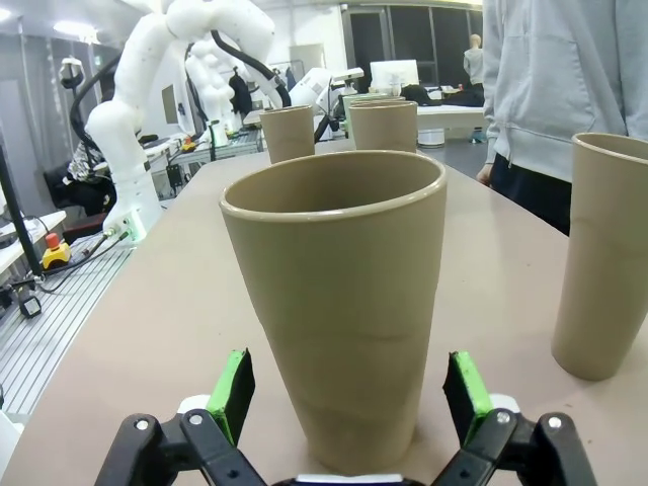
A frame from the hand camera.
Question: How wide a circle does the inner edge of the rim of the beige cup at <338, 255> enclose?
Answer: approx. 8.3 centimetres

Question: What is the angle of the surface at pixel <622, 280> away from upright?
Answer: approx. 4°

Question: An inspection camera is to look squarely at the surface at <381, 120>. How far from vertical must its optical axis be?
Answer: approx. 84°

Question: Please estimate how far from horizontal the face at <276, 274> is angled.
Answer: approx. 86°

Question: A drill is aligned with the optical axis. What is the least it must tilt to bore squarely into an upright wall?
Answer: approx. 25°

